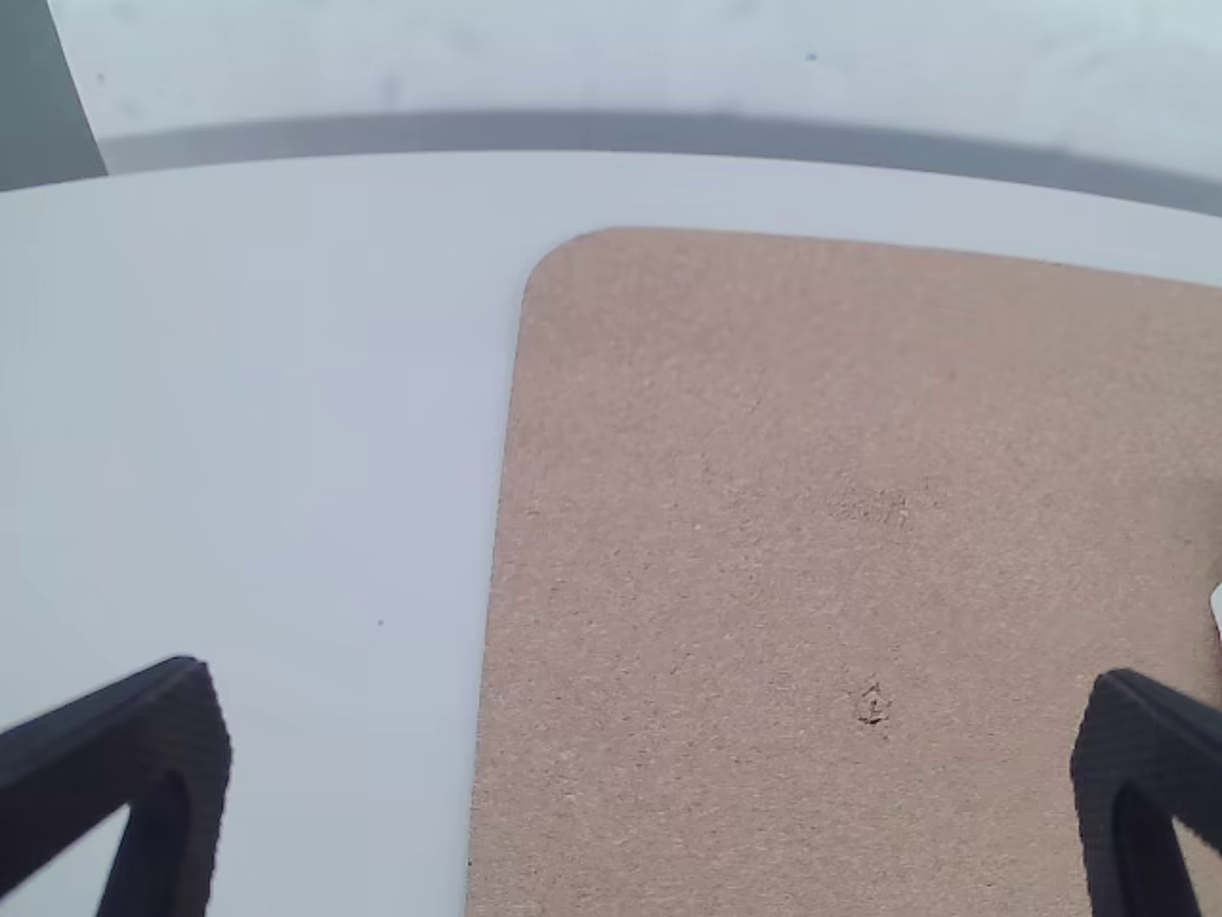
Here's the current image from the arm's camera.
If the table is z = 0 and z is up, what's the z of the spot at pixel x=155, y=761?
227 mm.

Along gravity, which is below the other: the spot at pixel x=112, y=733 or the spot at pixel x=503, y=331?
The spot at pixel x=503, y=331.

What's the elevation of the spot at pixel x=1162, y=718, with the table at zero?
232 mm.

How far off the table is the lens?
311 mm.

